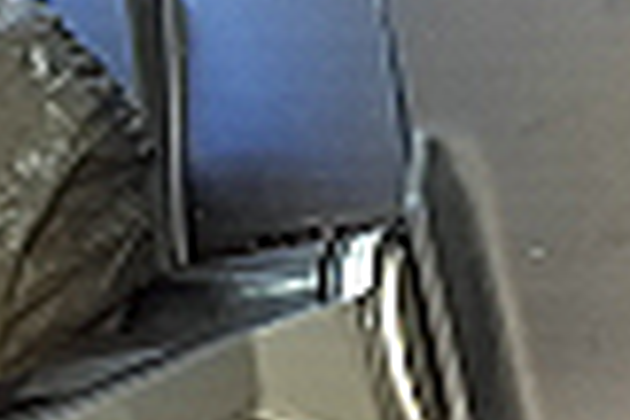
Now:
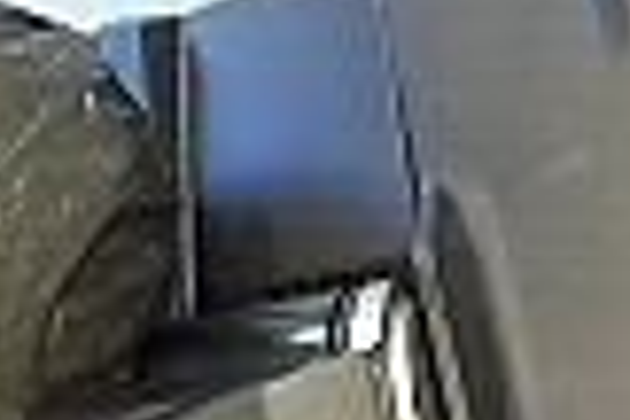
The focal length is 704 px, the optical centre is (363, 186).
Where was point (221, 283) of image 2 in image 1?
[212, 236]
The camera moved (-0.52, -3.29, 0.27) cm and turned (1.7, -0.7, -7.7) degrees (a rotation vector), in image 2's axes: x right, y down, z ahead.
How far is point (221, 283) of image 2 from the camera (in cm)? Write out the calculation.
In image 1: (212, 236)
Lens distortion: small
With the camera's turn undone = (212, 236) rotated by (-1.7, 0.7, 7.7) degrees = (214, 237)
Disparity in y = 237 - 283 = -46 px
Pixels from centre = 237 - 186 = 51 px
Depth = (focal length * move down - pixels from centre * move ahead) / disparity = (704 * (-3.29) - 51 * 0.27) / (-46) = (-2316.16 - 13.77) / (-46) = -2329.93 / (-46) = 50.7 cm
